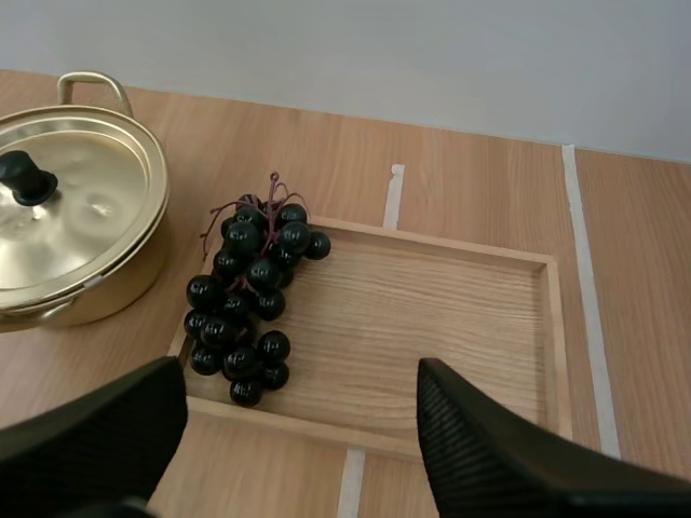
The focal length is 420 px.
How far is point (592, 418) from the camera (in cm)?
28.1
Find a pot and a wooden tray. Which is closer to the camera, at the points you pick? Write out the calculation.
Pot: pixel (84, 234), depth: about 26.2 cm
Wooden tray: pixel (394, 299), depth: about 31.5 cm
Compare the depths: 26.2 < 31.5
Answer: pot
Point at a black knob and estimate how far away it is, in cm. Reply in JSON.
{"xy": [32, 186], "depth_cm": 26.1}
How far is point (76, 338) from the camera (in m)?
0.301
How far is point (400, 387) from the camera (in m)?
0.282
